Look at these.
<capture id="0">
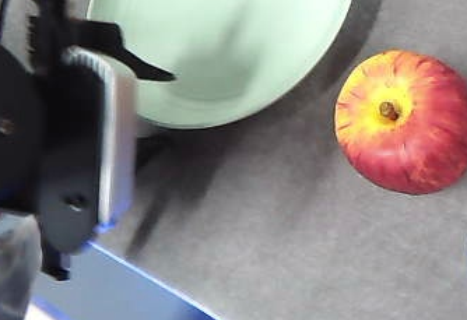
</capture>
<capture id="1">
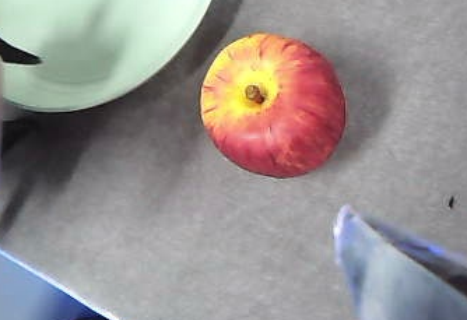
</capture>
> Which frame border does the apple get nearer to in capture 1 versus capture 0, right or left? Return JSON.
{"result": "left"}
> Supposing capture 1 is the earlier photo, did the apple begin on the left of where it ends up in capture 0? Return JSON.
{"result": "yes"}
